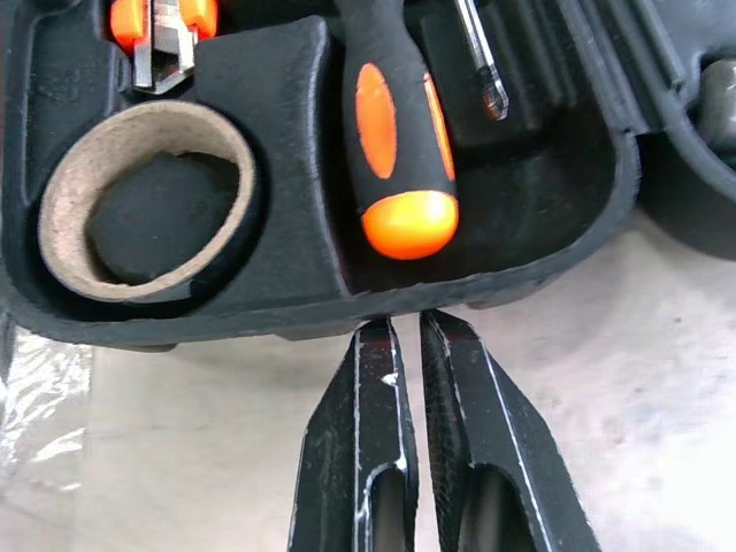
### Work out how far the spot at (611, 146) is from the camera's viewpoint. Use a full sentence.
The distance between the lens and the spot at (611, 146) is 9.9 centimetres.

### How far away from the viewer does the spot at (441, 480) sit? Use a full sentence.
Looking through the camera, the spot at (441, 480) is about 6.9 centimetres away.

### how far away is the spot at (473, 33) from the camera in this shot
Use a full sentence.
In camera coordinates, the spot at (473, 33) has a depth of 12.2 centimetres.

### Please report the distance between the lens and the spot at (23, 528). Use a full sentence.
The spot at (23, 528) has a depth from the camera of 11.3 centimetres.

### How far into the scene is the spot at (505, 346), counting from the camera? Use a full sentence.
By my estimate, the spot at (505, 346) is 11.3 centimetres from the camera.

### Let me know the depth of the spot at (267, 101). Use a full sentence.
The spot at (267, 101) appears at a camera distance of 11.9 centimetres.

